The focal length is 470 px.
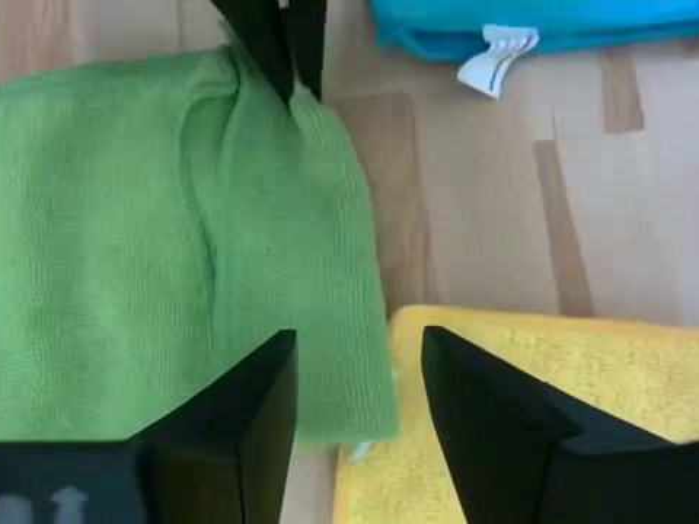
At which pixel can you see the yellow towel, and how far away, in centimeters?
[573, 380], 17.2 centimeters

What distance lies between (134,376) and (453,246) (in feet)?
0.421

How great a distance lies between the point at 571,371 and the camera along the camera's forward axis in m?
0.173

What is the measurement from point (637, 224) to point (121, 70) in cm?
21.0

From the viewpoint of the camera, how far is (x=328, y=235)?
17.1cm

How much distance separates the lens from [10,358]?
0.538 feet

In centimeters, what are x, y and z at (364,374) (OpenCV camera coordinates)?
(0.5, 3.9, 16.3)

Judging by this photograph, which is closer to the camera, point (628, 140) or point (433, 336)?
point (433, 336)

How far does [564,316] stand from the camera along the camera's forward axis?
0.584ft

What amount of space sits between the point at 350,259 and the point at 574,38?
0.124m

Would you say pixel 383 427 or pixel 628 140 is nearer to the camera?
pixel 383 427

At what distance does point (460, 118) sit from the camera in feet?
0.623

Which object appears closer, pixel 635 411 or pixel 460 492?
pixel 460 492

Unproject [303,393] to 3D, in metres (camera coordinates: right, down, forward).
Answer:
(-0.016, 0.045, 0.161)

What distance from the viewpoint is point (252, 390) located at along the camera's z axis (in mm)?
71

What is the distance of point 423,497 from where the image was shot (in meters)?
0.165

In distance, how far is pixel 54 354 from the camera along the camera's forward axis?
166 mm

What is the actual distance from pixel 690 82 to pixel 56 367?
269mm
